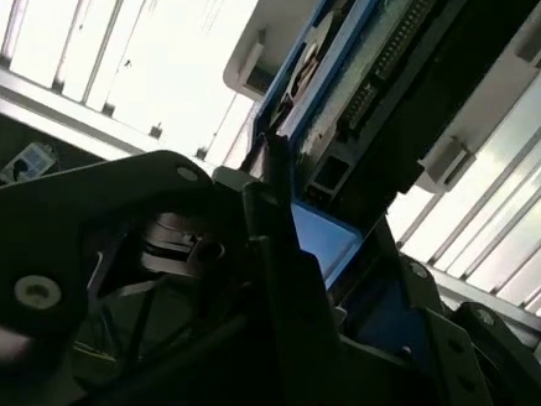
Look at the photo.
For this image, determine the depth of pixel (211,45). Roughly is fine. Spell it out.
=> Fourteen inches.
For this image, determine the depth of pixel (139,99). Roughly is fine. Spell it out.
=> Fifteen inches.
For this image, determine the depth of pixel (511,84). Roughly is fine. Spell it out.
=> Fifteen inches.
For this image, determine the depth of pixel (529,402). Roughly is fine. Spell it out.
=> Four inches.
